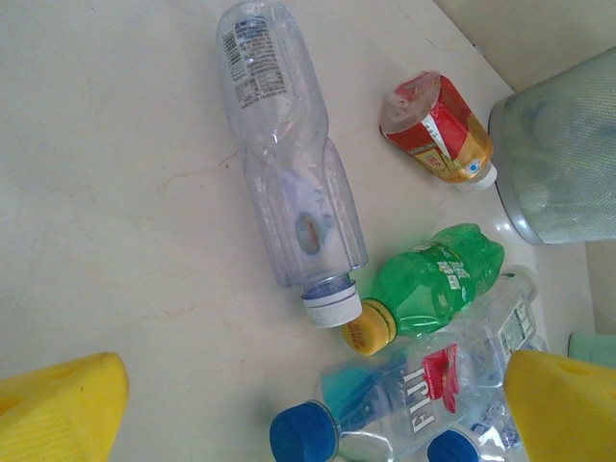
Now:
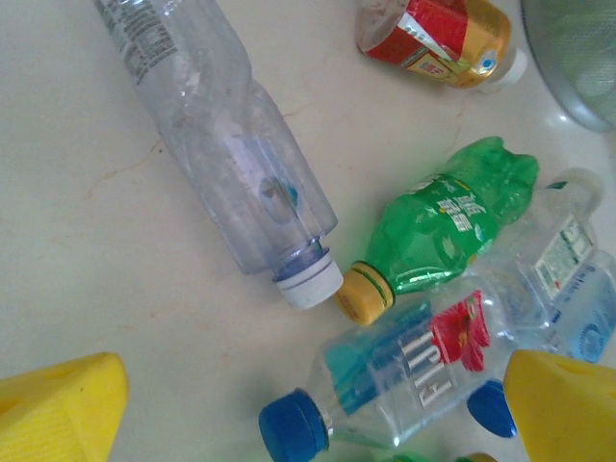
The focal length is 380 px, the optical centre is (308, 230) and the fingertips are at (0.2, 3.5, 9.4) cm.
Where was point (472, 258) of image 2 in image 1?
[456, 314]
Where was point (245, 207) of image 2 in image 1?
[300, 231]
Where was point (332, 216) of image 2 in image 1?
[365, 254]
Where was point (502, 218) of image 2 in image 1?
[478, 287]
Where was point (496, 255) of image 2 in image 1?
[468, 318]
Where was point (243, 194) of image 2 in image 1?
[305, 219]
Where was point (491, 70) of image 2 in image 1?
[474, 174]
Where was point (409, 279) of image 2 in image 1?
[409, 322]
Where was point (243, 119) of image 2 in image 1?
[319, 159]
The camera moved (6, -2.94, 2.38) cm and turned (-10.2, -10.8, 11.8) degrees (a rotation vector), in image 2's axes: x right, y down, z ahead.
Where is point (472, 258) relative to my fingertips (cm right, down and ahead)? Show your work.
In image 1: (456, 314)
Lens distortion: small
Without the rotation = (456, 314) rotated by (10.2, 10.8, -11.8) degrees = (551, 208)
Shift in x = 551 - 472 = 79 px
Pixels from centre = 551 - 308 = 243 px
Depth = (focal length × move right - pixels from centre × move ahead) / shift = (380 × 6 - 243 × 2.38) / 79 = (2280 - 578.34) / 79 = 1701.66 / 79 = 21.5 cm
Right of the camera = (x - centre x) × depth / focal length = (472 - 308) × 21.5 / 380 = 9.3 cm
Down from the camera = (y - centre y) × depth / focal length = (258 - 230) × 21.5 / 380 = 1.6 cm
Offset = (right, down, depth) - fingertips = (9.3, 1.6, 21.5) - (0.2, 3.5, 9.4) = (9.1, -1.9, 12.1) cm
Between the fingers? no
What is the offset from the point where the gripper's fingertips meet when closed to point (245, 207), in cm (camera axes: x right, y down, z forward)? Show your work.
In image 1: (300, 231)
Lens distortion: small
Without the rotation = (300, 231) rotated by (10.2, 10.8, -11.8) degrees = (366, 157)
Shift in x = 366 - 245 = 121 px
Pixels from centre = 366 - 308 = 58 px
Depth = (focal length × move right - pixels from centre × move ahead) / shift = (380 × 6 - 58 × 2.38) / 121 = (2280 - 138.04) / 121 = 2141.96 / 121 = 17.7 cm
Right of the camera = (x - centre x) × depth / focal length = (245 - 308) × 17.7 / 380 = -2.9 cm
Down from the camera = (y - centre y) × depth / focal length = (207 - 230) × 17.7 / 380 = -1.1 cm
Offset = (right, down, depth) - fingertips = (-2.9, -1.1, 17.7) - (0.2, 3.5, 9.4) = (-3.1, -4.6, 8.3) cm
Between the fingers? no
